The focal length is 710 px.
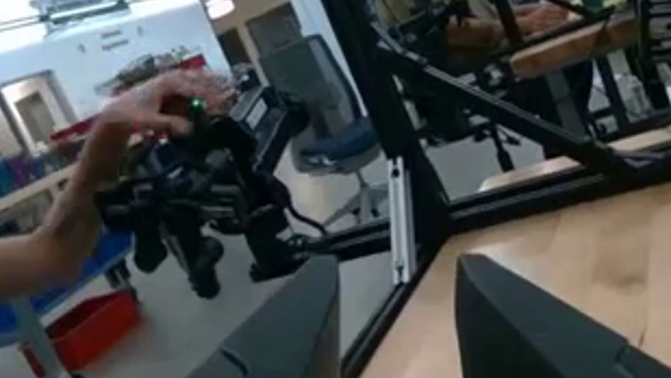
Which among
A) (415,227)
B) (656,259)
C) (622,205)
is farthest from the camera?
(415,227)

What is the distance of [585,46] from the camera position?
177.8 cm

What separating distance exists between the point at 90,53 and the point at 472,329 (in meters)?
5.08

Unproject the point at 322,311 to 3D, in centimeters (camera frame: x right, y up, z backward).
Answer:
(-0.1, -1.4, -8.2)

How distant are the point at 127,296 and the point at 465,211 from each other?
3.32 metres

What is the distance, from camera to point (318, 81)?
137.35 inches

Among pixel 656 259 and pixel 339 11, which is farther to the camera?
pixel 339 11

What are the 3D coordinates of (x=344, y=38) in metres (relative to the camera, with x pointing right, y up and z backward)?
(0.010, 0.164, -0.758)

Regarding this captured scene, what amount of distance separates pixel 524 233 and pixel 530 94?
4.308ft

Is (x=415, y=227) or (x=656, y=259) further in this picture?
(x=415, y=227)

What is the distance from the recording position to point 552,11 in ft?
6.75

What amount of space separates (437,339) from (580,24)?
154.6 cm

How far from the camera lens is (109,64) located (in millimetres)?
4838

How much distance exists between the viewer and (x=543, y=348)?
0.242 feet

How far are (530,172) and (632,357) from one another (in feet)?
2.72

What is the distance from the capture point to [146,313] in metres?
3.97

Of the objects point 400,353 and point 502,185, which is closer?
point 400,353

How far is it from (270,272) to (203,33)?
14.446 ft

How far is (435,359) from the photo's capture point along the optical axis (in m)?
0.56

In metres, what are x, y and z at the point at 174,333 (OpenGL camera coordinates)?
(-0.790, -0.708, -3.500)

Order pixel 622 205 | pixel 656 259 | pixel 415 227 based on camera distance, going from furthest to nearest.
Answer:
pixel 415 227 > pixel 622 205 > pixel 656 259

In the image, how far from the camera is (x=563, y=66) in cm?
184.2

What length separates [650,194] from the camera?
677 mm
